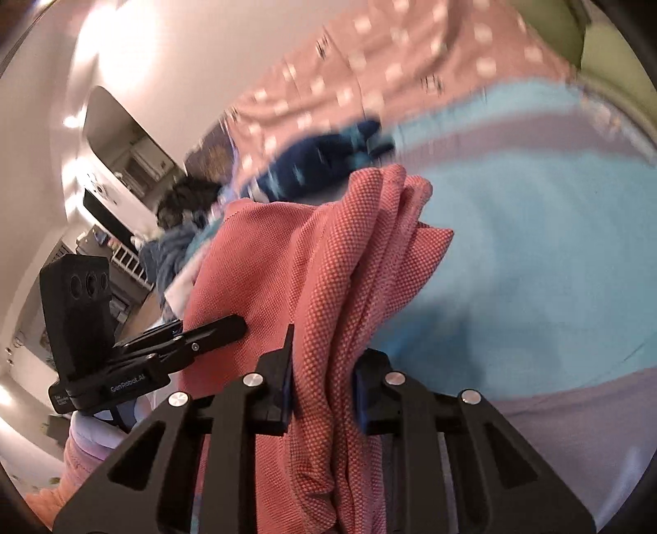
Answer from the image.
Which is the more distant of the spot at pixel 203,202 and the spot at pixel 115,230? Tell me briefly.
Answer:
The spot at pixel 115,230 is the farther one.
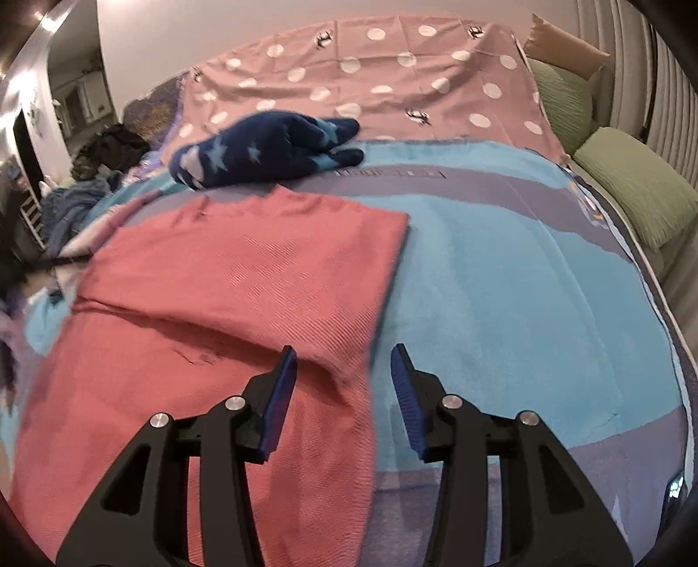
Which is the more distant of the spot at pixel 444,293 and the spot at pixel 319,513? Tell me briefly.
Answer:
The spot at pixel 444,293 is the farther one.
